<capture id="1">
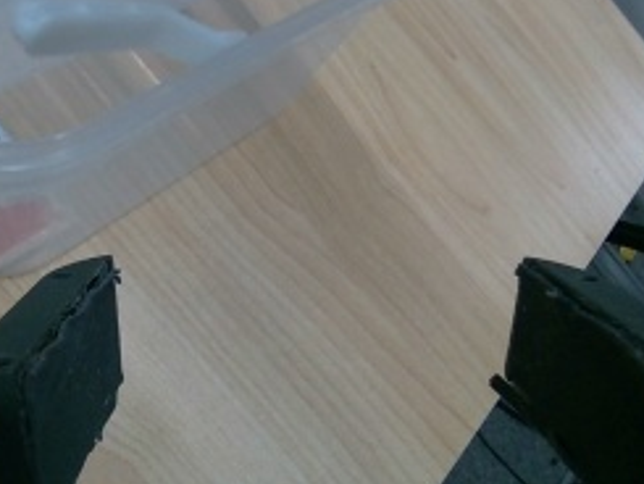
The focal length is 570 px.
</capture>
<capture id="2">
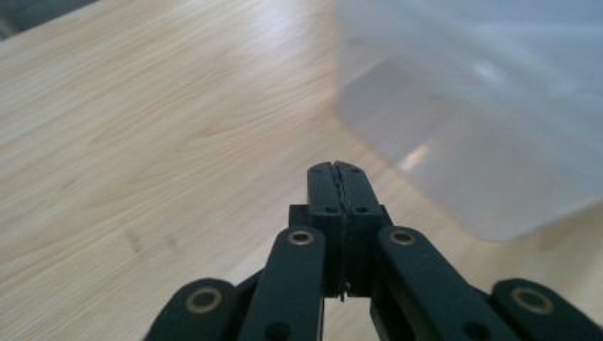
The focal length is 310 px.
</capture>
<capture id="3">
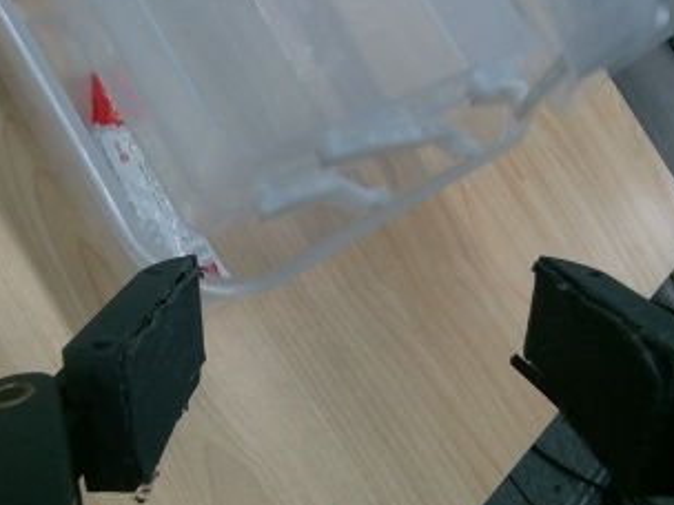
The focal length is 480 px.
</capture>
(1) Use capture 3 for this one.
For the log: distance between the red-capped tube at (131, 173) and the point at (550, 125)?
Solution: ~33.3 cm
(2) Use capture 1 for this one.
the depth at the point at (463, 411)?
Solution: ~26.7 cm
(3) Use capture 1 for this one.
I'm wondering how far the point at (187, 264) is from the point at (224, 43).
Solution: ~11.2 cm
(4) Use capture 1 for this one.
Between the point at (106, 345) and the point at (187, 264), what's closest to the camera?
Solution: the point at (106, 345)
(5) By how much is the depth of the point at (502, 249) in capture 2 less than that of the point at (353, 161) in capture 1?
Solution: 7.3 cm
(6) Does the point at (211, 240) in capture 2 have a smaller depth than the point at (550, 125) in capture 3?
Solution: yes
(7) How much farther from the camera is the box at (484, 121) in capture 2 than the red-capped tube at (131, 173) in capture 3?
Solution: 4.9 cm
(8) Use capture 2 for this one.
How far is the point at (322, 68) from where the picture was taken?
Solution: ~29.3 cm
